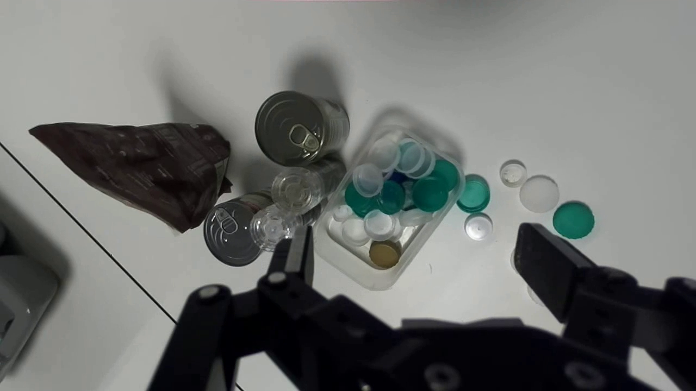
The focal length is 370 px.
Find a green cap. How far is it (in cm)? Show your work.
Location: (573, 218)
Edge pixels: (573, 201), (573, 238)
Size in the image = 238 - 201 = 37 px
True size ≈ 4.2 cm
Depth = focal length × true size / size in the image = 370 × 4.2 / 37 = 42.0 cm
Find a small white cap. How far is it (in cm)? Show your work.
Location: (477, 224)
Edge pixels: (465, 226), (492, 226)
Size in the image = 492 - 465 = 27 px
True size ≈ 3.1 cm
Depth = focal length × true size / size in the image = 370 × 3.1 / 27 = 42.5 cm
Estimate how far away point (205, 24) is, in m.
0.482
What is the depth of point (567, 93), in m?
0.397
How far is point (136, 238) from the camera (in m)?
0.581
